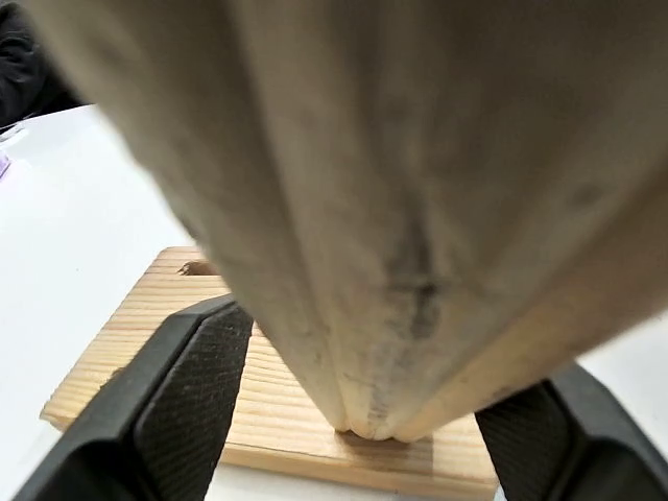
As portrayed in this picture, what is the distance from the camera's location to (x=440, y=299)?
0.150 feet

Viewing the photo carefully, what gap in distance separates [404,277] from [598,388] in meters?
0.04

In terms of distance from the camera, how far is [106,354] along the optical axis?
0.543 feet

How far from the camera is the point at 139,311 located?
18.4 cm

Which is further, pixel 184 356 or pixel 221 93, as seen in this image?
pixel 184 356

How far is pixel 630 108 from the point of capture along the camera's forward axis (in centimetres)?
3.4

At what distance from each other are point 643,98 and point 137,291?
0.23 metres

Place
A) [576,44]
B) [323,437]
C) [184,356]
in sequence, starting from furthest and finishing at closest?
[323,437], [184,356], [576,44]

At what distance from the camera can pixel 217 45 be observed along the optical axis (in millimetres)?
36

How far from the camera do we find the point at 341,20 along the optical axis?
35mm

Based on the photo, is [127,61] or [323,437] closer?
[127,61]

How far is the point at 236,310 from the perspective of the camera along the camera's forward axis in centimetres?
8.1

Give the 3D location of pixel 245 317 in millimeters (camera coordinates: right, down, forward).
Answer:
(-27, 13, 87)

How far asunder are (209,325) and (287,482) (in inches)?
4.16

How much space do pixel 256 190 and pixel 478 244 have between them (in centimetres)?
3.0

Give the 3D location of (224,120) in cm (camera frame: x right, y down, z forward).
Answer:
(-1.4, -1.8, 3.9)

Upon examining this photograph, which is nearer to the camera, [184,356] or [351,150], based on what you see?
[351,150]

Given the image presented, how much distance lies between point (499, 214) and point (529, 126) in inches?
0.40

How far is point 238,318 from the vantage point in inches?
3.25

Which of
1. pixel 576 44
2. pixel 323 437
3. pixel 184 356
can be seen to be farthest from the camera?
pixel 323 437

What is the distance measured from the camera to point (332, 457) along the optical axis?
124 millimetres

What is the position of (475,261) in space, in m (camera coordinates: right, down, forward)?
(0.018, -0.001, 0.043)

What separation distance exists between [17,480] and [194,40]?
236 mm
